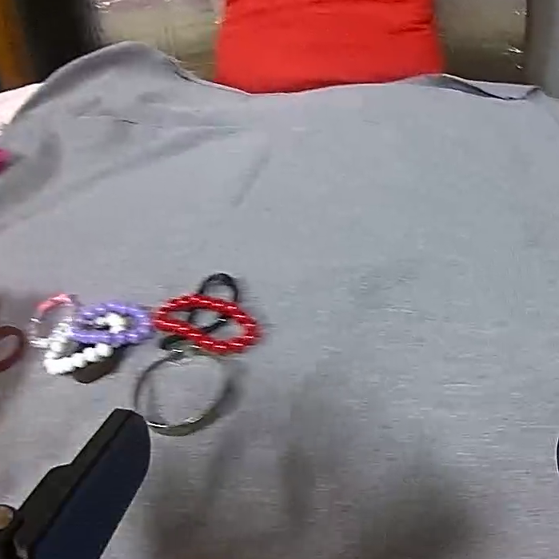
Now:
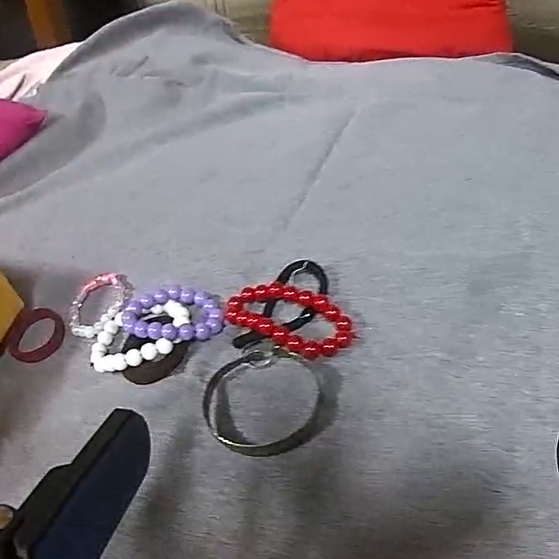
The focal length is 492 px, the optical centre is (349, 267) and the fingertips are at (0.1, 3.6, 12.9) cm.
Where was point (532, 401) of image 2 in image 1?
[414, 386]
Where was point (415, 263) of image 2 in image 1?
[318, 271]
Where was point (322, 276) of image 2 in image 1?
[235, 286]
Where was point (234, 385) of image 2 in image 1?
[159, 379]
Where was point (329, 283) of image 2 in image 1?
[240, 292]
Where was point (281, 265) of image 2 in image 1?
[201, 279]
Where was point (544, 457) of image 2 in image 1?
[420, 433]
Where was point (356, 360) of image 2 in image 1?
[260, 355]
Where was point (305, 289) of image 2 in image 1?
[220, 298]
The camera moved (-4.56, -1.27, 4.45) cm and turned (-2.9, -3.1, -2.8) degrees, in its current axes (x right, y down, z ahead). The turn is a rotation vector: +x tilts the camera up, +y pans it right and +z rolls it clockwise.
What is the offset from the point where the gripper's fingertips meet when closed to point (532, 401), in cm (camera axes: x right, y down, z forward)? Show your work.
In image 1: (414, 386)
Lens distortion: too large to triangulate
Depth by eye ≈ 23.4 cm
Right of the camera ≈ 9.4 cm
Down from the camera ≈ 6.9 cm
Offset = (right, down, depth) − fingertips = (9.4, 6.9, 23.4) − (0.1, 3.6, 12.9) = (9.3, 3.3, 10.5) cm
Between the fingers? no
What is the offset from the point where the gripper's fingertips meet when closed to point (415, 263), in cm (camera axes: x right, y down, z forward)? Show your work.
In image 1: (318, 271)
Lens distortion: small
Without the rotation = (318, 271) rotated by (2.9, 3.1, 2.8) degrees = (345, 245)
Shift in x = 345 − 415 = -70 px
Pixels from centre = 345 − 349 = -4 px
Depth = (focal length × move right − pixels from centre × move ahead) ÷ shift = (492 × (-4.56) − (-4) × 4.45) ÷ (-70) = (-2243.52 − (-17.8)) ÷ (-70) = -2225.72 ÷ (-70) = 31.8 cm
Right of the camera = (x − centre x) × depth ÷ focal length = (415 − 349) × 31.8 ÷ 492 = 4.3 cm
Down from the camera = (y − centre y) × depth ÷ focal length = (263 − 267) × 31.8 ÷ 492 = -0.3 cm
Offset = (right, down, depth) − fingertips = (4.3, -0.3, 31.8) − (0.1, 3.6, 12.9) = (4.2, -3.9, 18.9) cm
Between the fingers? no
